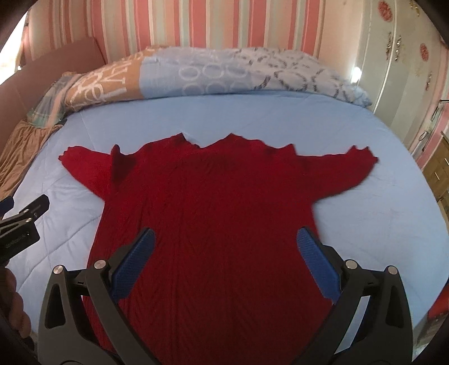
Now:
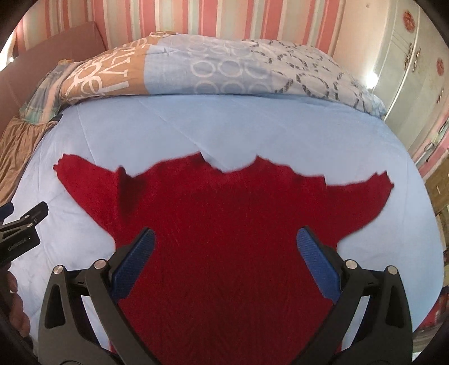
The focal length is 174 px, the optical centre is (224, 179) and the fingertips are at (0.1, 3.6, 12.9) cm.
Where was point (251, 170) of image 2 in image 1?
[226, 145]
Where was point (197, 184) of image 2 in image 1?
[179, 158]
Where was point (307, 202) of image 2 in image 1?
[278, 167]
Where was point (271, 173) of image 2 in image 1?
[243, 146]
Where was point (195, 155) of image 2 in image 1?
[177, 136]
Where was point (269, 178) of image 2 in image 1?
[242, 150]
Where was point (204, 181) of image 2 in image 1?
[185, 155]
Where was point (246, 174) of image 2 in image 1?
[221, 148]
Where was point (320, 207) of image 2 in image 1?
[292, 171]
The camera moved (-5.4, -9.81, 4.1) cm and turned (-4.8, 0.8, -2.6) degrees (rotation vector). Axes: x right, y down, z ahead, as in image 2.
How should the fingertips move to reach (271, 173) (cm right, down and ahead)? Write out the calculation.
In image 1: (243, 146)
Lens distortion: small
Corrected for the turn = (243, 146) rotated by (4.8, -0.8, 2.6) degrees = (243, 132)
Shift in y = 132 − 173 = -41 px
Pixels from centre = 132 − 179 = -47 px
Depth = (focal length × move down − pixels from centre × move ahead) / shift = (174 × (-9.81) − (-47) × 4.1) / (-41) = (-1706.94 − (-192.7)) / (-41) = -1514.24 / (-41) = 36.9 cm
Right of the camera = (x − centre x) × depth / focal length = (271 − 224) × 36.9 / 174 = 10.0 cm
Down from the camera = (y − centre y) × depth / focal length = (173 − 179) × 36.9 / 174 = -1.3 cm
From the fingertips = (right, down, depth) − fingertips = (10.0, -1.3, 36.9) − (0.1, 3.6, 12.9) = (9.9, -4.9, 24.0) cm
Is that point where the fingertips would close? no
